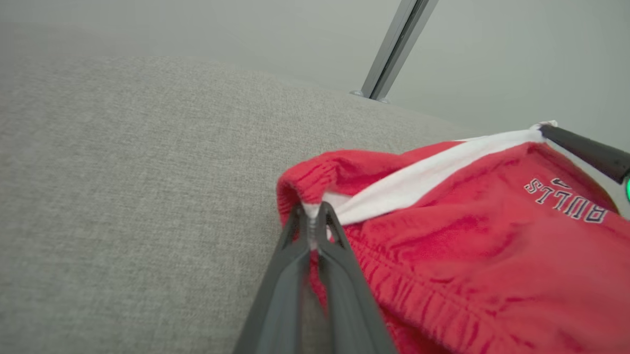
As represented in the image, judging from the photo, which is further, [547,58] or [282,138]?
[547,58]

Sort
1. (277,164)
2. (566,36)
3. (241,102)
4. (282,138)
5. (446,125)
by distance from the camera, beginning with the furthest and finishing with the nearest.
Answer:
(566,36), (446,125), (241,102), (282,138), (277,164)

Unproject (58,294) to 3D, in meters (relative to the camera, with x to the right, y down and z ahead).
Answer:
(-0.087, 0.040, 0.083)

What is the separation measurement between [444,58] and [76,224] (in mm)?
679

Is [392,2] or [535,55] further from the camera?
[535,55]

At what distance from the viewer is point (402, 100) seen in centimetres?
65.0

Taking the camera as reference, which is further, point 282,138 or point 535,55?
point 535,55

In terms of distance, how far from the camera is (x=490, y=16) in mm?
522

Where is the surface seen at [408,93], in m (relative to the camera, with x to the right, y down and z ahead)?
(0.228, -0.203, 0.640)

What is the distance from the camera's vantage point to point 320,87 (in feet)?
0.953

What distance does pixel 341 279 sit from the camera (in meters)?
0.068

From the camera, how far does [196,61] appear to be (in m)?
0.243

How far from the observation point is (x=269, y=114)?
7.99 inches

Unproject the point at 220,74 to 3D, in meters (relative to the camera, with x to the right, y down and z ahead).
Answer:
(-0.083, -0.090, 0.234)

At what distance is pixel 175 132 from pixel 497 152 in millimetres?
237

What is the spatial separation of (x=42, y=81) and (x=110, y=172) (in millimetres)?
101

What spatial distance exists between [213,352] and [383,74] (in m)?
0.646

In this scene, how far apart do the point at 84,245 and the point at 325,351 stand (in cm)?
9.9

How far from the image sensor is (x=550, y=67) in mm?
596

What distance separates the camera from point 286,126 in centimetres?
19.6

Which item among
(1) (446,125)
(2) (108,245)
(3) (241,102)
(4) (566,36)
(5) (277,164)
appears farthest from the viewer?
(4) (566,36)

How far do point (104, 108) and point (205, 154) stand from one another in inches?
2.73

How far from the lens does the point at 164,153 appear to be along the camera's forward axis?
5.55 inches
